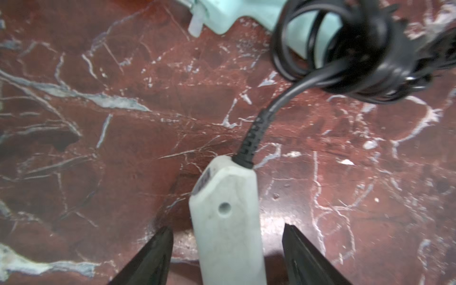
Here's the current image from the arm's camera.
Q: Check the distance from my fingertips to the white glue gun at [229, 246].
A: 2.1 centimeters
